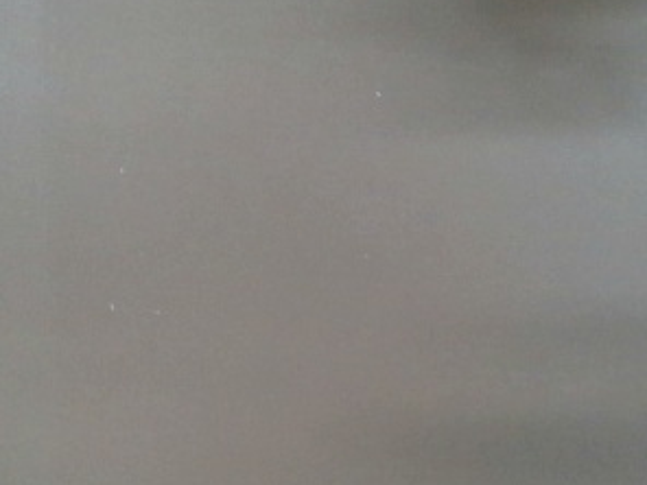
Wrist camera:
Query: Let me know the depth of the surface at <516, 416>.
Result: Around 59.5 centimetres.
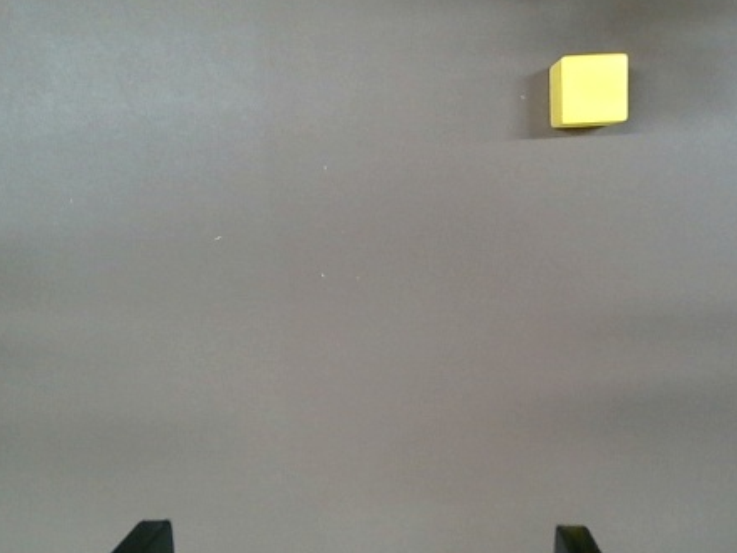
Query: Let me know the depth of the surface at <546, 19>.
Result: Around 52.3 centimetres.
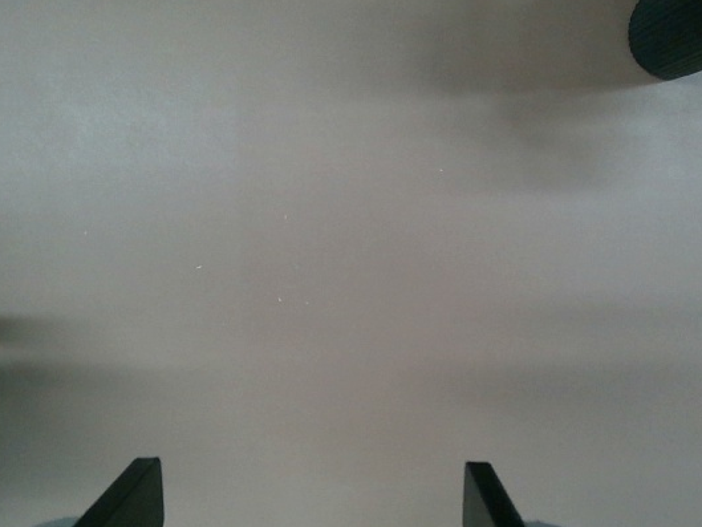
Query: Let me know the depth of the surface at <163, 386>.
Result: Around 58.9 centimetres.
